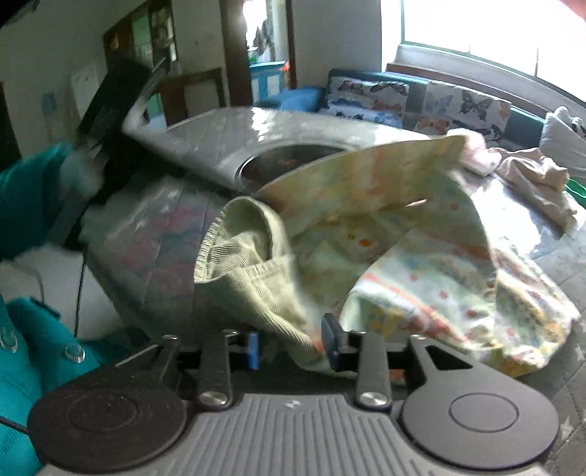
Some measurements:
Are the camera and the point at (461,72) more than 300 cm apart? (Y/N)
N
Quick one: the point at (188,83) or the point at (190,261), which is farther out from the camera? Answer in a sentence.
That would be the point at (188,83).
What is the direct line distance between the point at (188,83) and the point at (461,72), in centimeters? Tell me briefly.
279 cm or so.
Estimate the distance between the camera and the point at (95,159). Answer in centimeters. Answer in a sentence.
It's 17 cm away.
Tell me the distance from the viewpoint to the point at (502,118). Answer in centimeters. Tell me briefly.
Around 122 cm.
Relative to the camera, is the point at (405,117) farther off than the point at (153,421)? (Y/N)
Y
